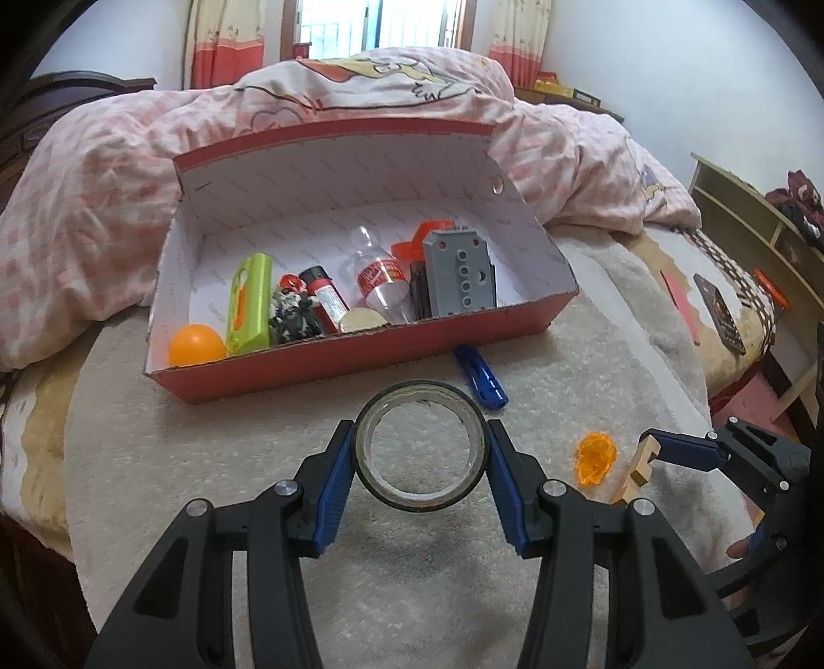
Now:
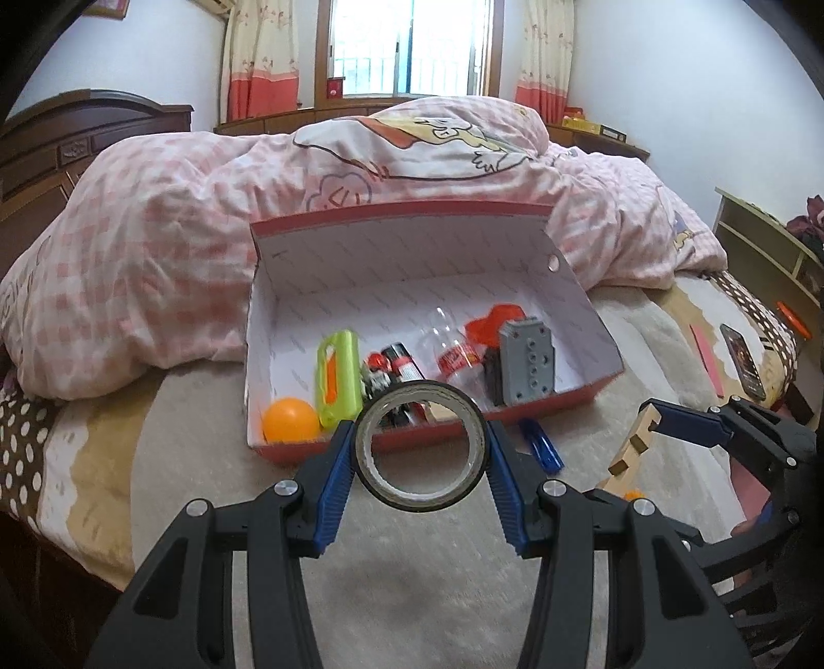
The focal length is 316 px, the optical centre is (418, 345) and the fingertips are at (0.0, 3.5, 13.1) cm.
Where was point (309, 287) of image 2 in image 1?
[236, 222]
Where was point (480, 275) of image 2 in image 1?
[418, 201]
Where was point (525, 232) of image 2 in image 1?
[466, 153]
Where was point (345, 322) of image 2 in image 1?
[267, 251]
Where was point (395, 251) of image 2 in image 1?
[322, 178]
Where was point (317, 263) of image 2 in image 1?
[241, 194]
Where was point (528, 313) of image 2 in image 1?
[459, 225]
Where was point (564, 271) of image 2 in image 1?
[509, 192]
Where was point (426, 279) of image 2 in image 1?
[358, 207]
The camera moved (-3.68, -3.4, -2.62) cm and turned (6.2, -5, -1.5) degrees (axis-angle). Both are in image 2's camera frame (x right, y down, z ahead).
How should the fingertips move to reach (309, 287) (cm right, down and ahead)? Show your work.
In image 1: (236, 222)
Lens distortion: too large to triangulate
Estimated depth ≈ 28.8 cm
Right of the camera ≈ -10.5 cm
Down from the camera ≈ -5.5 cm
Offset = (right, down, depth) - fingertips = (-10.5, -5.5, 28.8) - (0.0, 3.5, 13.1) = (-10.5, -9.0, 15.7) cm
Between the fingers? no
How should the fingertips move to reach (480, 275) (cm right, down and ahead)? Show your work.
In image 1: (418, 201)
Lens distortion: too large to triangulate
Estimated depth ≈ 32.6 cm
Right of the camera ≈ 6.6 cm
Down from the camera ≈ -7.5 cm
Offset = (right, down, depth) - fingertips = (6.6, -7.5, 32.6) - (0.0, 3.5, 13.1) = (6.6, -11.0, 19.5) cm
Between the fingers? no
